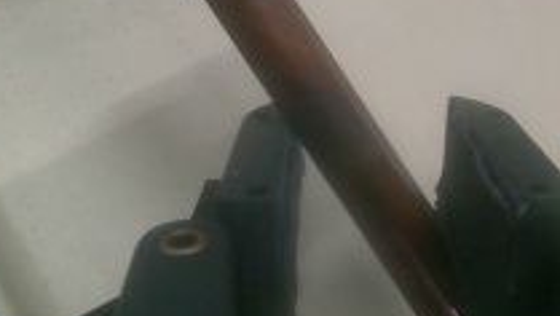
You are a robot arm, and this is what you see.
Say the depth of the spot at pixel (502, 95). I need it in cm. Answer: 16.7 cm
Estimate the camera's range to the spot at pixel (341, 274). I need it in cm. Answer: 12.0 cm
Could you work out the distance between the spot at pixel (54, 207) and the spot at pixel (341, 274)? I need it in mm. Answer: 56 mm
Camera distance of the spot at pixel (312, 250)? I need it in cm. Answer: 12.0 cm
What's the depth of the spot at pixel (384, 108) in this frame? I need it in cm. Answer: 14.5 cm
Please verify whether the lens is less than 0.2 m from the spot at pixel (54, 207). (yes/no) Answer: yes
